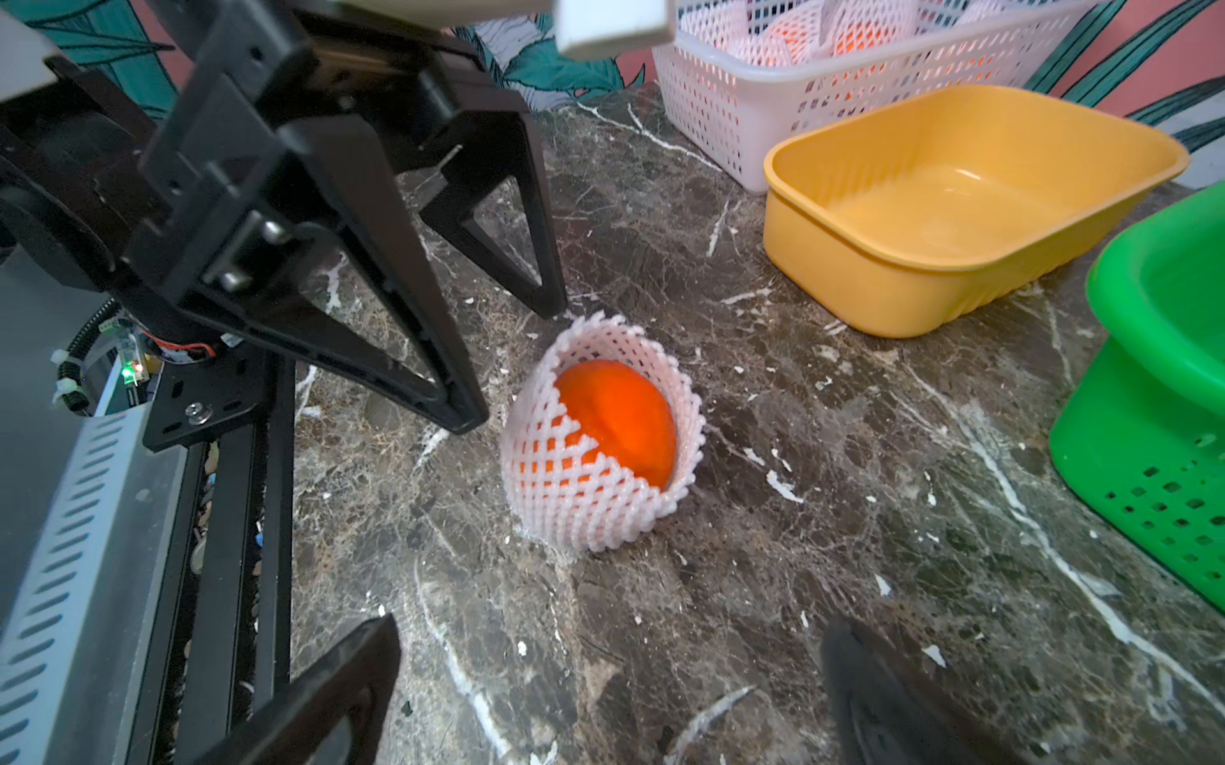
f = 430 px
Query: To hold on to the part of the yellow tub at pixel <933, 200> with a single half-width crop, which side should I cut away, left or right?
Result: left
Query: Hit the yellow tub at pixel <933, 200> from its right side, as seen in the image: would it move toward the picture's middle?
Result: yes
